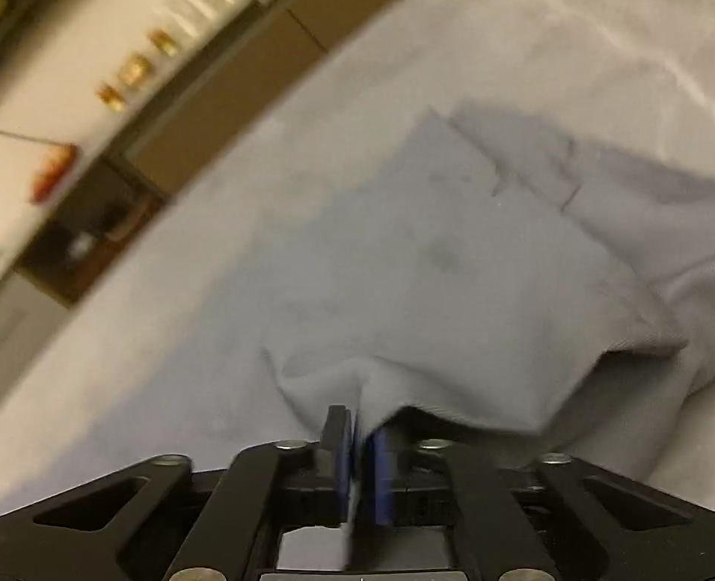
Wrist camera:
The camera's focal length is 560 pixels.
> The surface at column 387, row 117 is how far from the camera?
15.1 inches
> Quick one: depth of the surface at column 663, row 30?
10.1 inches
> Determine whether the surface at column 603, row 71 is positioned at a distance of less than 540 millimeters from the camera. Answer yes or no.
Yes
